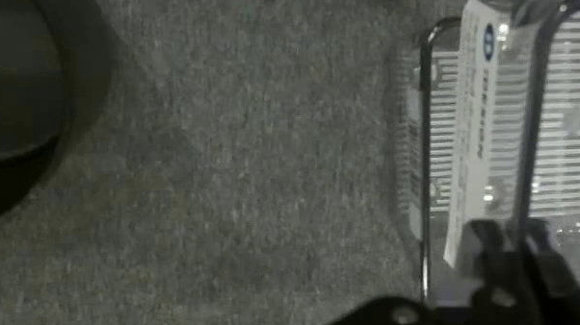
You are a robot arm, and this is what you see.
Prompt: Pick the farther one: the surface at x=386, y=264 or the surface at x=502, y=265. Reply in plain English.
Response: Of the surface at x=386, y=264 and the surface at x=502, y=265, the one with the larger depth is the surface at x=386, y=264.

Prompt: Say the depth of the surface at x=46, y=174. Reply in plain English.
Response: In camera coordinates, the surface at x=46, y=174 has a depth of 19.3 centimetres.

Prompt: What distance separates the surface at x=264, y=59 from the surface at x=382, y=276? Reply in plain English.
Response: A string stretched from the surface at x=264, y=59 to the surface at x=382, y=276 would measure 10.9 centimetres.

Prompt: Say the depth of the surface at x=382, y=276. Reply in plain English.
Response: The surface at x=382, y=276 has a depth from the camera of 31.4 centimetres.

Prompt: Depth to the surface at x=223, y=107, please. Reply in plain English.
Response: The camera is separated from the surface at x=223, y=107 by 29.1 centimetres.

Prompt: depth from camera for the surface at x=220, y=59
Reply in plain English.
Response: The estimated depth of the surface at x=220, y=59 from the camera is 28.6 centimetres.

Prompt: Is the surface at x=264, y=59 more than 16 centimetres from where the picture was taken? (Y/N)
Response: Y

